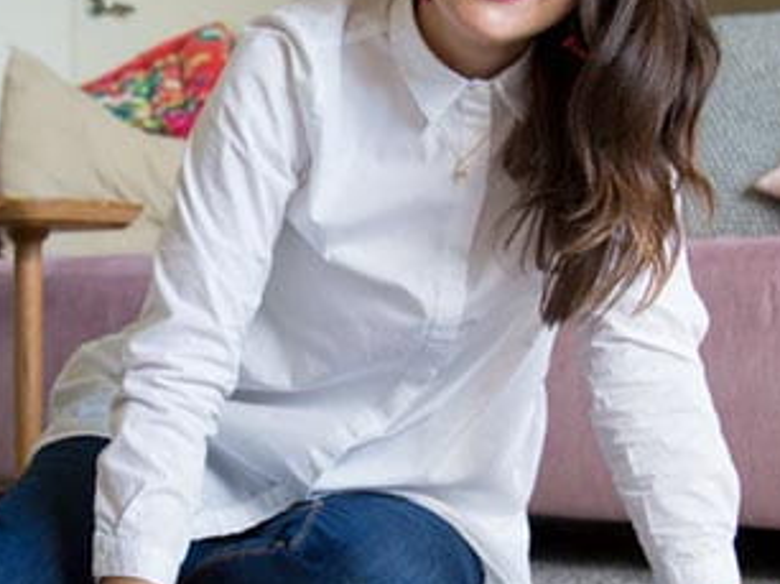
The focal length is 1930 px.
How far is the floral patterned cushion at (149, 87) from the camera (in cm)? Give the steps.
Endpoints: (103, 107), (235, 35)
Actual size ≈ 27.1 cm
Size in the image = √((235 - 103)² + (107 - 35)²) = 150 px
Depth = focal length · actual size / size in the image = 1930 · 27.1 / 150 = 348.7 cm
